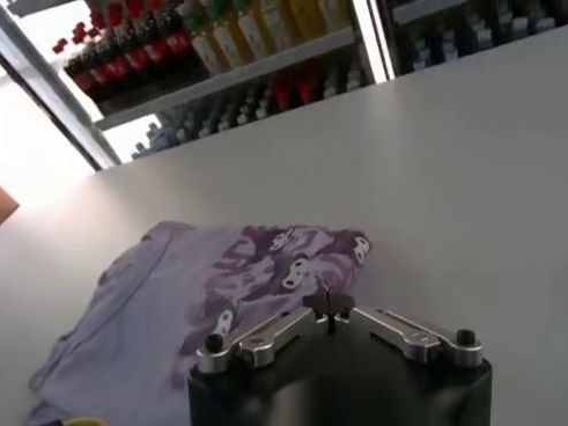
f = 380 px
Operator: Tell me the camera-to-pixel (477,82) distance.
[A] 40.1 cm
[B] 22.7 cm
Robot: [A]
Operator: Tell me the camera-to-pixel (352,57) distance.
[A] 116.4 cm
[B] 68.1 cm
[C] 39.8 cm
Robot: [A]
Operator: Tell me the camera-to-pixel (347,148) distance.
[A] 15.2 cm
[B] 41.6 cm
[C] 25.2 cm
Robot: [B]
